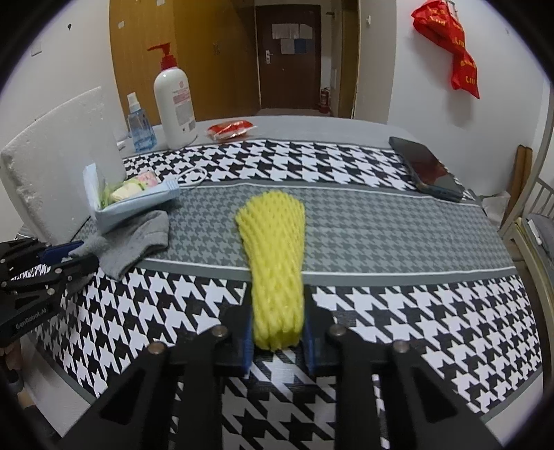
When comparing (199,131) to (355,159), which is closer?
(355,159)

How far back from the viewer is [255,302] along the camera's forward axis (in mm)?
103

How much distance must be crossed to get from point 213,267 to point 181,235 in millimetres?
50

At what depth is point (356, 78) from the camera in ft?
4.69

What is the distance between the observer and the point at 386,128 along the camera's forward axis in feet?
1.22

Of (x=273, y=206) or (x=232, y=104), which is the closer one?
(x=273, y=206)

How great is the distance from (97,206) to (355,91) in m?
2.08

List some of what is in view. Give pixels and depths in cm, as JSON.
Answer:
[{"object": "red packet", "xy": [230, 130], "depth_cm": 30.4}, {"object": "dark phone", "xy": [426, 170], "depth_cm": 22.6}, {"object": "sock", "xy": [139, 239], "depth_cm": 15.9}, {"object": "blue spray bottle", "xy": [140, 128], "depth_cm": 31.7}, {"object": "sleeve", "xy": [274, 235], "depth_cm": 13.2}, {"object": "white pump bottle", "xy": [175, 100], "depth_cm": 26.0}]

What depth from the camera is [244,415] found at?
81 millimetres

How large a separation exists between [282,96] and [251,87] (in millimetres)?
708

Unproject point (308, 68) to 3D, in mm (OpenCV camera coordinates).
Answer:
(514, -2785, 2700)

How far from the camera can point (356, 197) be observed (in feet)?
0.66

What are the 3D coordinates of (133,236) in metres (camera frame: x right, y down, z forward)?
(-0.132, 0.001, 0.163)

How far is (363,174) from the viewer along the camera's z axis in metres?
0.23

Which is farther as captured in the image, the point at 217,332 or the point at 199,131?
the point at 199,131

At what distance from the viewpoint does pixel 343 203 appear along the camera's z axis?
0.643 ft

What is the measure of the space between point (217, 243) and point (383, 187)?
18.6 centimetres

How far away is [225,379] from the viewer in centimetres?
9.5
